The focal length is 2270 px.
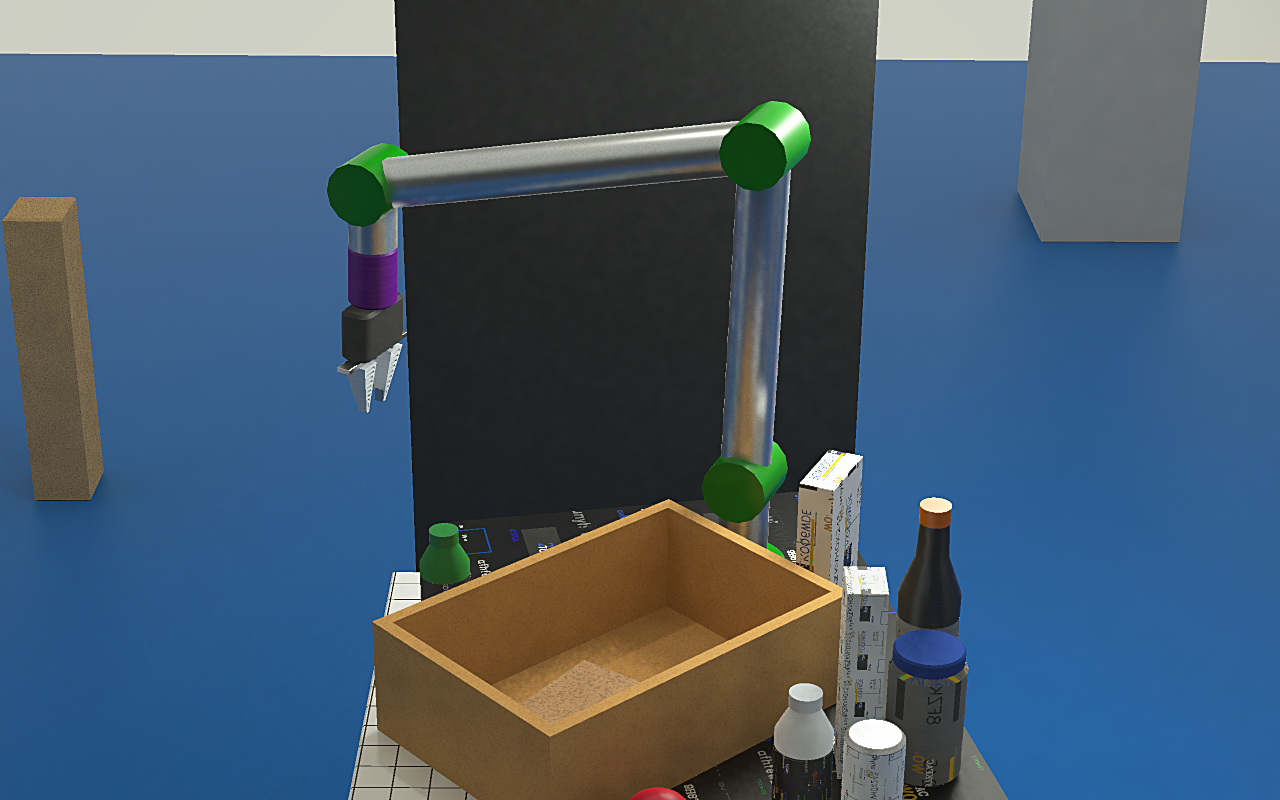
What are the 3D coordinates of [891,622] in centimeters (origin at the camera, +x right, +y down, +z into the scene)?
(26.3, 23.3, 237.9)

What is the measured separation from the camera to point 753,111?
7.347 feet

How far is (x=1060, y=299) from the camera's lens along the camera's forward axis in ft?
16.46

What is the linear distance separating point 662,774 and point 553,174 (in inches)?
24.57

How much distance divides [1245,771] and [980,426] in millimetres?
1200

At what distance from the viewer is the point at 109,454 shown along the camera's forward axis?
14.041 feet

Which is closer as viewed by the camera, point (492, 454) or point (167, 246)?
point (492, 454)

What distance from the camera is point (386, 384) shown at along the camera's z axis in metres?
2.54

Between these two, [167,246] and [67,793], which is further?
[167,246]

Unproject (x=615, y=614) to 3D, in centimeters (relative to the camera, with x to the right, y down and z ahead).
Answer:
(-2.5, 22.2, 234.9)

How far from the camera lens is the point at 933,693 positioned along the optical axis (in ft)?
6.74

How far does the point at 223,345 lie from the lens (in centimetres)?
474.9

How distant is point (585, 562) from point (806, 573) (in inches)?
8.97

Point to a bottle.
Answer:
(803,748)

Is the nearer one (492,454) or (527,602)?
(527,602)

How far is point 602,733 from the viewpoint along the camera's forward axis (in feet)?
6.59

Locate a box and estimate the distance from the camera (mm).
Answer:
[860,651], 2058 mm

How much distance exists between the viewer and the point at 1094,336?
15.847 feet

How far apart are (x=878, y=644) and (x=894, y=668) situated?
0.04m
